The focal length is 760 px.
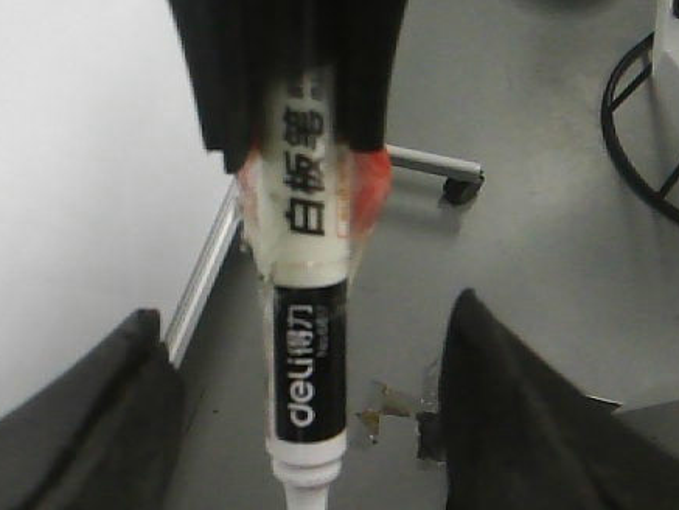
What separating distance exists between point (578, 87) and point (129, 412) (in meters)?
1.55

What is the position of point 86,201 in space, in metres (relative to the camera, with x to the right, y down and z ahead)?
(-0.138, -0.029, 0.409)

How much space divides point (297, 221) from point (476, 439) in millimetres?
40

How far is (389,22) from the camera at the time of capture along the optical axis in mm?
102

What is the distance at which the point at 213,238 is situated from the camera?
48.5cm

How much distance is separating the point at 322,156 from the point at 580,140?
1.44 m

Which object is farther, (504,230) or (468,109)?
(468,109)

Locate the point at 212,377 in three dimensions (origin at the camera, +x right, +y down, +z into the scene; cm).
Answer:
(-20.5, 19.5, 123.8)

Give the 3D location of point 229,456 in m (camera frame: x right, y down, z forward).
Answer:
(-0.167, 0.302, 1.179)

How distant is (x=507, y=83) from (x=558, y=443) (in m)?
1.52

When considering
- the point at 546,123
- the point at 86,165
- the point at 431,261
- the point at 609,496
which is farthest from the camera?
the point at 546,123

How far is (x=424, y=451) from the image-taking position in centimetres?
117.2

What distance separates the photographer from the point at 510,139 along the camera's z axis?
146.5 centimetres

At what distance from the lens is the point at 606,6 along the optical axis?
1624 millimetres

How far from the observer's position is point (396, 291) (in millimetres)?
1314

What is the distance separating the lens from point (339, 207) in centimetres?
11.9

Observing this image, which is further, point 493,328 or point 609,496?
point 493,328

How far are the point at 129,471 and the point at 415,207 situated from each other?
1.30 m

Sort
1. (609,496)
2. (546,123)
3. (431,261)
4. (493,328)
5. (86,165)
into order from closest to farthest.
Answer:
(609,496) → (493,328) → (86,165) → (431,261) → (546,123)

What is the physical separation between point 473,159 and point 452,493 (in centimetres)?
137.3

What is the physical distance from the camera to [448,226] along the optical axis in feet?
4.51

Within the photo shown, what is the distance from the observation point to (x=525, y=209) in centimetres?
139.1

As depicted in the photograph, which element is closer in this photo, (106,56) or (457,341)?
(457,341)
